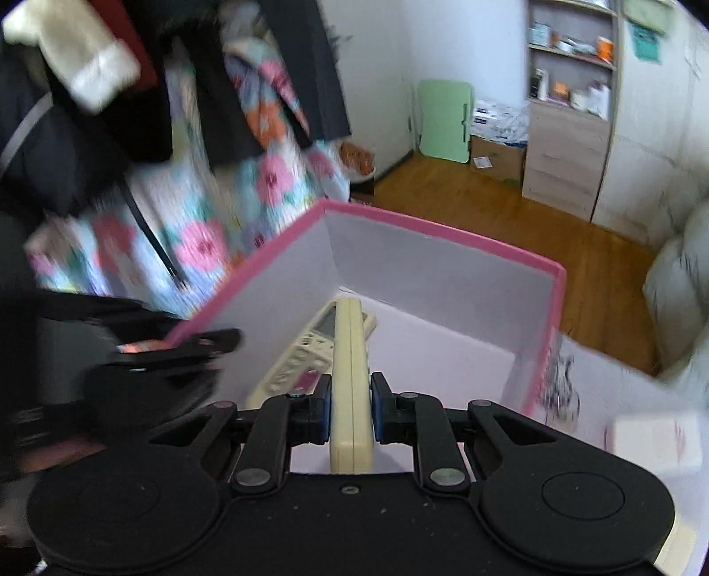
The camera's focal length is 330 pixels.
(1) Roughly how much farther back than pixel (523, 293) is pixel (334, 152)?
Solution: With pixel (523, 293) set to zero depth, pixel (334, 152) sits at 85.1 cm.
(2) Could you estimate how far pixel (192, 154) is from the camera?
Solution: The image puts pixel (192, 154) at a depth of 69.8 cm.
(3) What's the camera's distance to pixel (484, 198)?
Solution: Relative to the camera, pixel (484, 198) sits at a depth of 170.1 cm.
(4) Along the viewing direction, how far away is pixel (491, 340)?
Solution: From the viewpoint of this photo, pixel (491, 340) is 26.9 cm away.
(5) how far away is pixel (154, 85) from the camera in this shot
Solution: Pixel (154, 85) sits 45.1 cm from the camera.
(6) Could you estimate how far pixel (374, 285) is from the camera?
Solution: Relative to the camera, pixel (374, 285) sits at a depth of 31.6 cm.
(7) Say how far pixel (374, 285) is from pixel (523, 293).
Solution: A string stretched from pixel (374, 285) to pixel (523, 293) would measure 14.3 cm.
